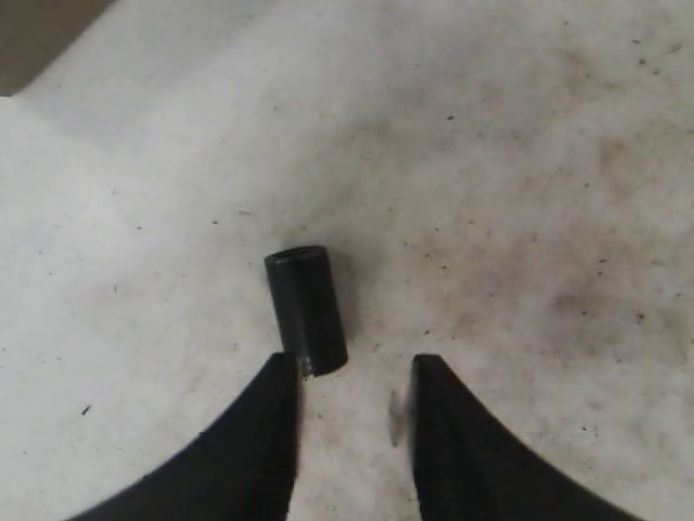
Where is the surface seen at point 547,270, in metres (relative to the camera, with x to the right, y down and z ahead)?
(0.057, 0.010, 0.155)

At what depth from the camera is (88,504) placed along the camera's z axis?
0.170 metres

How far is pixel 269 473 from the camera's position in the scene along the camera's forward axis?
77 mm

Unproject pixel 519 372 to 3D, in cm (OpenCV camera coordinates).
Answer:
(5.1, 4.0, 16.0)

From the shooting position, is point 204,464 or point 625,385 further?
point 625,385

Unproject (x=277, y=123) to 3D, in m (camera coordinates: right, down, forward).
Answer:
(-0.020, -0.032, 0.152)

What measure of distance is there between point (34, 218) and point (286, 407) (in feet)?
0.362

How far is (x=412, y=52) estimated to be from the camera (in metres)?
0.148

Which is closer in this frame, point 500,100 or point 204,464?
point 204,464

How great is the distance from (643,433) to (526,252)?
0.215ft

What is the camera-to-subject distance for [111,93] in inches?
5.99

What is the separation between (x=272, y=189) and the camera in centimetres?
15.5

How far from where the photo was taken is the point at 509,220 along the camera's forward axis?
15.4 cm

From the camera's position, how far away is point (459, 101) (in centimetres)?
15.0

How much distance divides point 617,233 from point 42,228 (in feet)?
0.544

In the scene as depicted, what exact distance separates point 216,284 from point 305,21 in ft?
0.260

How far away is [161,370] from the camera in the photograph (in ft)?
0.536

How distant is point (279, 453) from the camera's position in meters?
0.086

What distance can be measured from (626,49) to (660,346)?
3.34 inches

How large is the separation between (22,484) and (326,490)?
3.80 inches

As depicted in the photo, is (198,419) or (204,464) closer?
(204,464)
